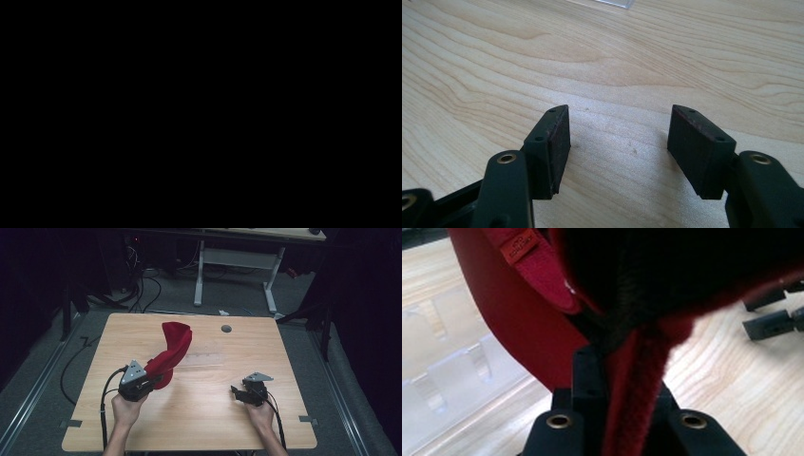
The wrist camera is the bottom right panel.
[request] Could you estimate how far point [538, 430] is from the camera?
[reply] Its depth is about 69 mm.
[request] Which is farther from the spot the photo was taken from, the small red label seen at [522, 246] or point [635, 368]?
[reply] The small red label seen at [522, 246] is more distant.
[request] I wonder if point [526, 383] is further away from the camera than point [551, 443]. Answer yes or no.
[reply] Yes
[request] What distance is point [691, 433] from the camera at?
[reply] 72 mm, roughly.
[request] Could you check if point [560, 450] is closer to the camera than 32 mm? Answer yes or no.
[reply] No
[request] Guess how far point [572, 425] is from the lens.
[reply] About 72 mm from the camera.
